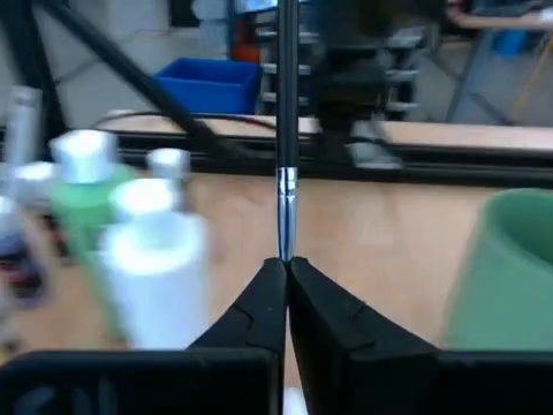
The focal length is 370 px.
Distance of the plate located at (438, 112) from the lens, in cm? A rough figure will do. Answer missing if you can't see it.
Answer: missing
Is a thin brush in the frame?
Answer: yes
